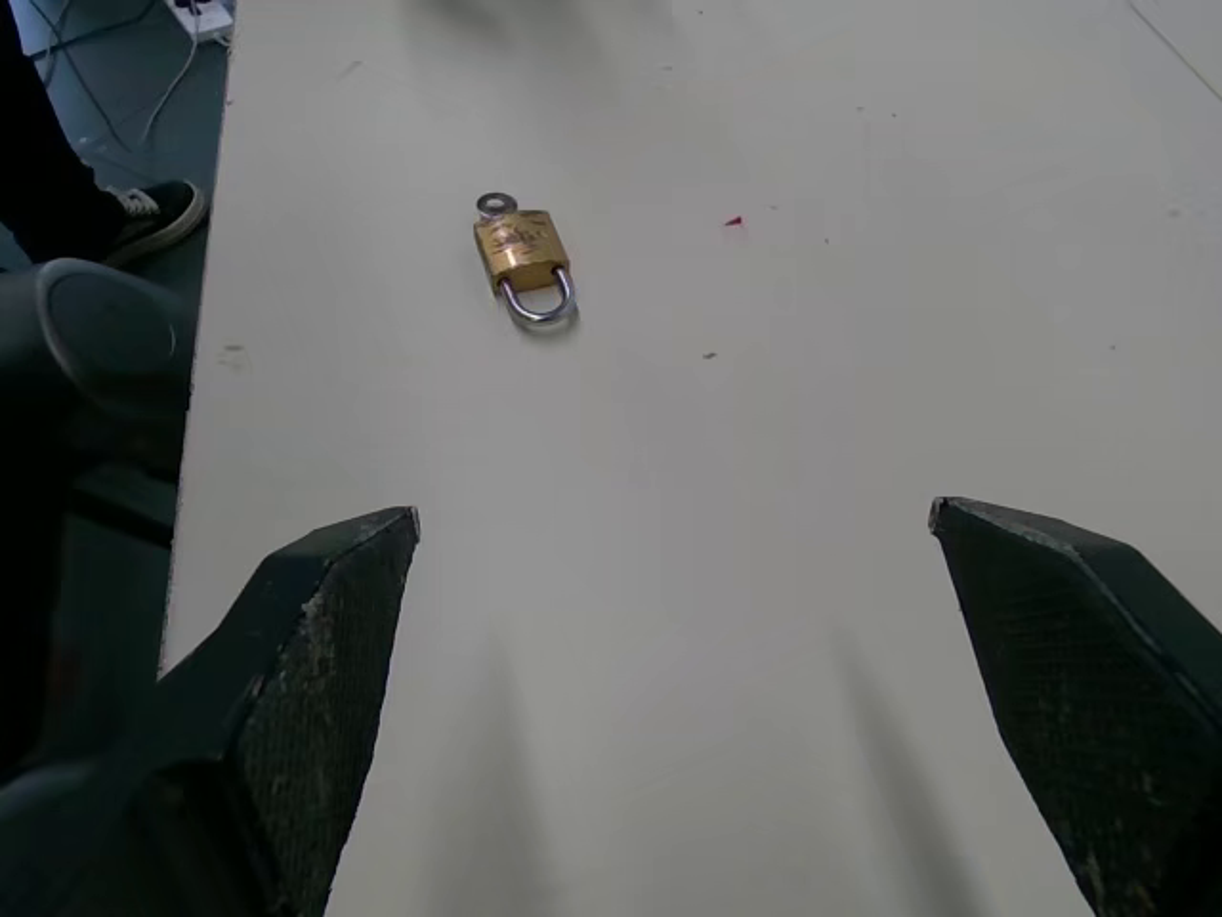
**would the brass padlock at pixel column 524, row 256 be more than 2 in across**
no

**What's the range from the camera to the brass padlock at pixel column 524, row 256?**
roughly 21.7 cm

